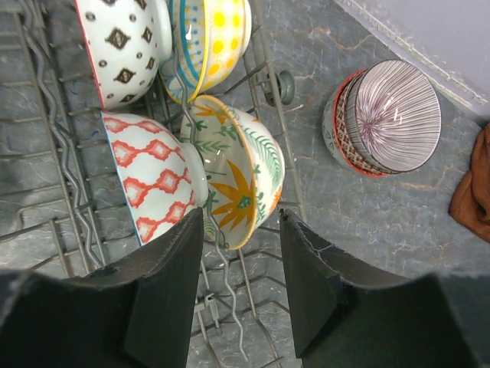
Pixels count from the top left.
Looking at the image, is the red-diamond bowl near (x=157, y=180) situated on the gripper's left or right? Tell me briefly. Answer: Left!
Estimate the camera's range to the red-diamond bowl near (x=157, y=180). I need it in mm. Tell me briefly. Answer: Depth: 174 mm.
